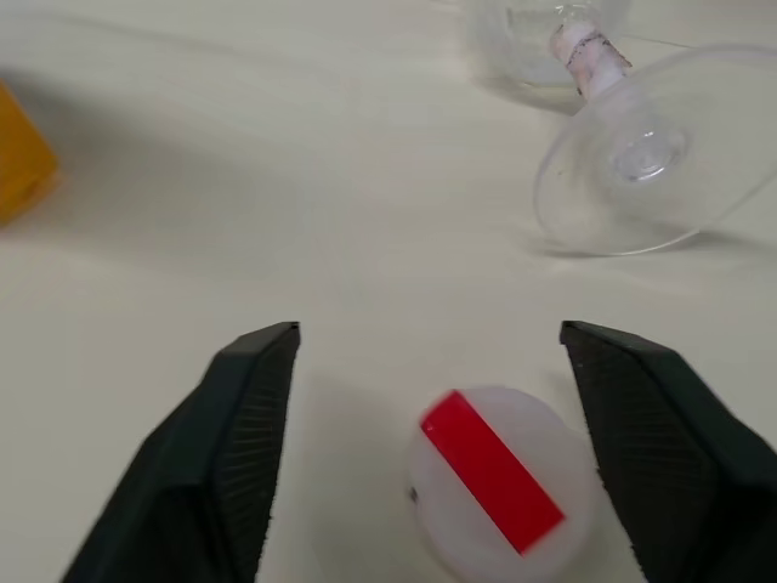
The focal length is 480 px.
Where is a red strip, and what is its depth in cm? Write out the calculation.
Location: (503, 486)
Endpoints: (468, 488), (511, 453)
Size in the image = √((511 − 468)² + (488 − 453)²) = 55 px
Real size ≈ 1.2 cm
Distance = focal length × real size ÷ size in the image = 480 × 1.2 ÷ 55 = 10.5 cm
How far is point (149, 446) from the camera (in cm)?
6.2
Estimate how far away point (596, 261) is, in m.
0.158
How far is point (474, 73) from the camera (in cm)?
22.9
